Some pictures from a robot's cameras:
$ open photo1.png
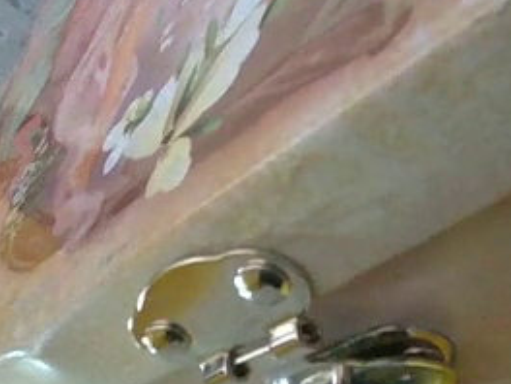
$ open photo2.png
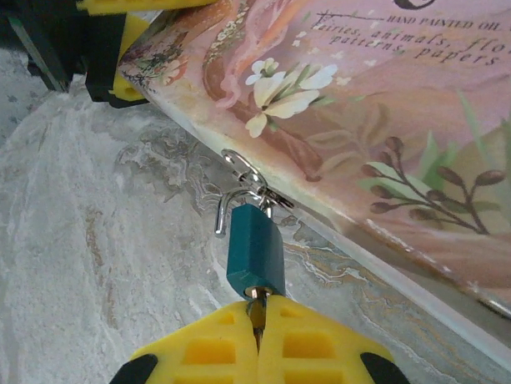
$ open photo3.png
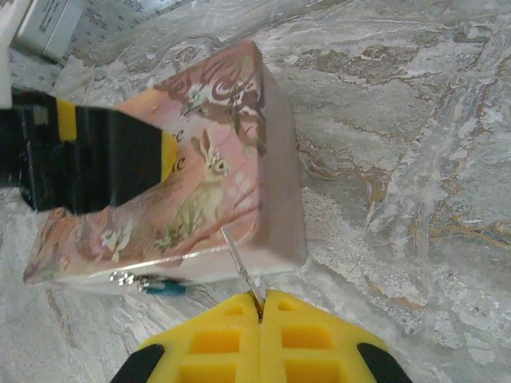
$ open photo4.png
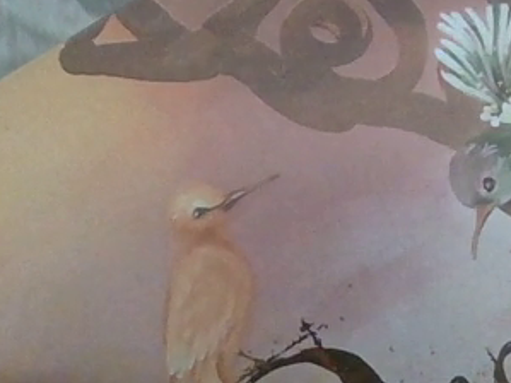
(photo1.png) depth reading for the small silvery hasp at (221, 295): 7.4 cm
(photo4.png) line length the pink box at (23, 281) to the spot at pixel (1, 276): 0.3 cm
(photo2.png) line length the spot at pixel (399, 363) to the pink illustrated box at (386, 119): 9.8 cm
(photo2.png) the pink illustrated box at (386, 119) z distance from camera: 8.5 cm
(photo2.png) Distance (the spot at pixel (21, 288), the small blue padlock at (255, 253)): 28.3 cm
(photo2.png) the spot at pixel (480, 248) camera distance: 6.2 cm
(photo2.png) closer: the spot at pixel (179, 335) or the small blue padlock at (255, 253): the spot at pixel (179, 335)
